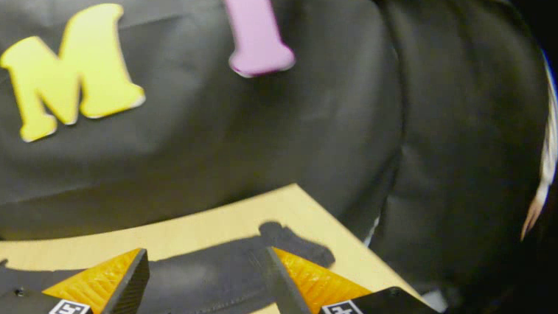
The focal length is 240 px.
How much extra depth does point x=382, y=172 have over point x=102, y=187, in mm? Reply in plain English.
Roughly 329 millimeters.
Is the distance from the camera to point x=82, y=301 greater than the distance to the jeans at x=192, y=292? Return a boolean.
false
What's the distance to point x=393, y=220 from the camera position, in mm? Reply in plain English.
About 891 millimeters from the camera.
